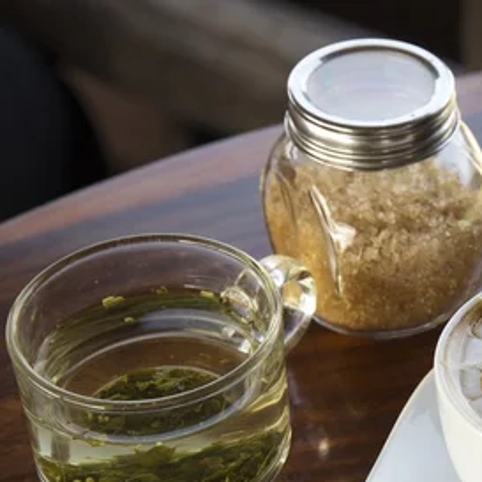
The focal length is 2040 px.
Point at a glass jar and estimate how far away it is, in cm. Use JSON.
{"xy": [382, 188], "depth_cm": 76.6}
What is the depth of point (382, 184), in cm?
76.7
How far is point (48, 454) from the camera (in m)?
0.708
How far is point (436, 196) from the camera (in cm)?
77.5
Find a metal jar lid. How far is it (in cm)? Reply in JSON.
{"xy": [371, 105], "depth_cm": 77.8}
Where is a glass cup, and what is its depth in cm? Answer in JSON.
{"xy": [158, 380], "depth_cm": 74.3}
